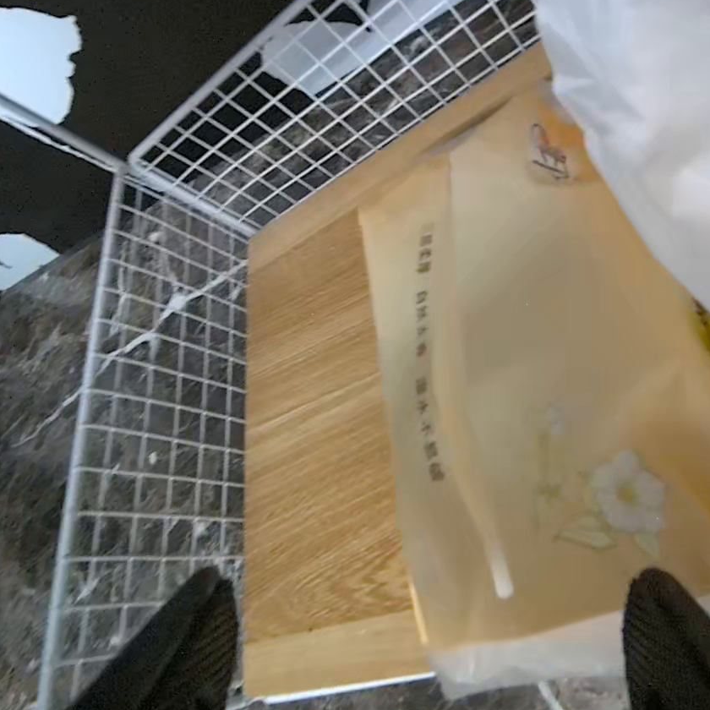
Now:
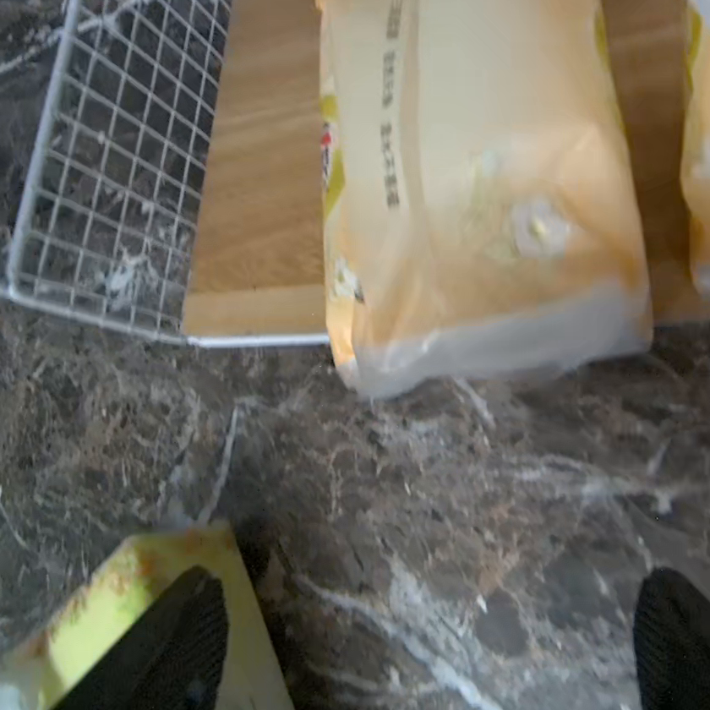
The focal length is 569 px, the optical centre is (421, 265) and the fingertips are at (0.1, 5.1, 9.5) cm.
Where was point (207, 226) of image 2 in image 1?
[253, 557]
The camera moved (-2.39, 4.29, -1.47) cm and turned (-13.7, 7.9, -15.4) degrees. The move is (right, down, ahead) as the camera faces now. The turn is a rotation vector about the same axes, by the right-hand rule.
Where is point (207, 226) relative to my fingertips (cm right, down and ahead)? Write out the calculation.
Same point in image 1: (253, 557)
Lens distortion: small, but non-square pixels can throw off triangulation
Estimated depth ≈ 24.0 cm
Right of the camera = (x − centre x) × depth ÷ focal length = (207 − 421) × 24.0 ÷ 569 = -9.0 cm
Down from the camera = (y − centre y) × depth ÷ focal length = (226 − 265) × 24.0 ÷ 569 = -1.6 cm
From the fingertips = (right, down, depth) − fingertips = (-9.0, -1.6, 24.0) − (0.1, 5.1, 9.5) = (-9.1, -6.7, 14.5) cm
Between the fingers? no
